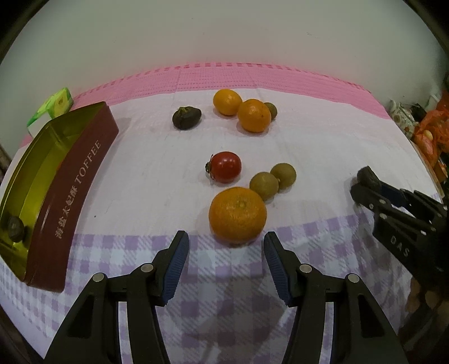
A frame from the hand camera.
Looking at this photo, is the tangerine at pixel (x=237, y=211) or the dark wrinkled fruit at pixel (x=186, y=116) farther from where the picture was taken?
dark wrinkled fruit
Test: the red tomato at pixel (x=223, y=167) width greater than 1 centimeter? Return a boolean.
true
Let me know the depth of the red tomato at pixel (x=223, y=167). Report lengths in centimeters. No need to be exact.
14
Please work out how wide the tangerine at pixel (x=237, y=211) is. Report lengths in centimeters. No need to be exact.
4
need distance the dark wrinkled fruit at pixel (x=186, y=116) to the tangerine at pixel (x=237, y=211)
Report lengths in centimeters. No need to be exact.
14
